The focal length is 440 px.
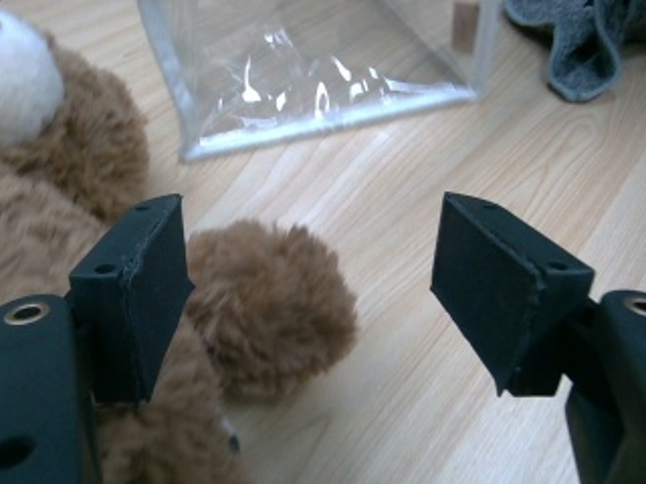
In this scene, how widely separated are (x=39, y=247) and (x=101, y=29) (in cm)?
34.1

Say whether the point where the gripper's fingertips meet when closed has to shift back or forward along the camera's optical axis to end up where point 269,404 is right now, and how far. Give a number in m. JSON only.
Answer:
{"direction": "forward", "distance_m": 0.065}

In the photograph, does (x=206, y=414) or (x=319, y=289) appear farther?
(x=319, y=289)

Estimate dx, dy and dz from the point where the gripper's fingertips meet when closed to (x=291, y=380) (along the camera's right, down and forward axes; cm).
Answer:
(-0.7, 5.2, 4.3)

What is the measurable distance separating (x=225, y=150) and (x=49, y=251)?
0.181m

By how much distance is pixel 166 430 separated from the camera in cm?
9.6

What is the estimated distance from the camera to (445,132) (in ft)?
0.939

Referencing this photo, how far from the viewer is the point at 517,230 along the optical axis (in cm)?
9.0

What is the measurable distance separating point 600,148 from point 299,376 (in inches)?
9.63

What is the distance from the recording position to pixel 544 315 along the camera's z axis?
0.253 feet

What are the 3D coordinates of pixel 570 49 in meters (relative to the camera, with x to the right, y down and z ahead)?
(0.173, -0.136, 0.322)

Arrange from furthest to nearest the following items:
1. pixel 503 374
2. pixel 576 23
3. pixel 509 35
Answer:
1. pixel 509 35
2. pixel 576 23
3. pixel 503 374

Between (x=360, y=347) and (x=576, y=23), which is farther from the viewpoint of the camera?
(x=576, y=23)

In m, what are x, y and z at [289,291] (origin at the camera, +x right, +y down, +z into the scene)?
(-0.011, 0.015, 0.135)

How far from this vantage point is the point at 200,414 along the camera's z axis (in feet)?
0.353

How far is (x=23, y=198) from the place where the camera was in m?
0.117

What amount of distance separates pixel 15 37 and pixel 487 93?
28.3 cm

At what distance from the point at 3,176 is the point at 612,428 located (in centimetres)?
15.6

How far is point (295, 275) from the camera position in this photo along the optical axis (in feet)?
0.446

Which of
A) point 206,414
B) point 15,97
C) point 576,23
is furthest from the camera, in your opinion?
point 576,23

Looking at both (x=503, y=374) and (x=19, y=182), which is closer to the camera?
(x=503, y=374)

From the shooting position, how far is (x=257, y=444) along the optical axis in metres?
0.163

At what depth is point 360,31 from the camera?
0.366 m

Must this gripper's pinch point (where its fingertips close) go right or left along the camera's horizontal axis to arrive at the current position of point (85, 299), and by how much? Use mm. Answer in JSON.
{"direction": "left", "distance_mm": 34}

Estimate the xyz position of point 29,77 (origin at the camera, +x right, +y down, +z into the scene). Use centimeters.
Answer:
(-9.5, -5.3, 13.4)

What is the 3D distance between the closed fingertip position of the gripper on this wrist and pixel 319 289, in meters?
0.036

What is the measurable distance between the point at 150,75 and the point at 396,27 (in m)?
0.206
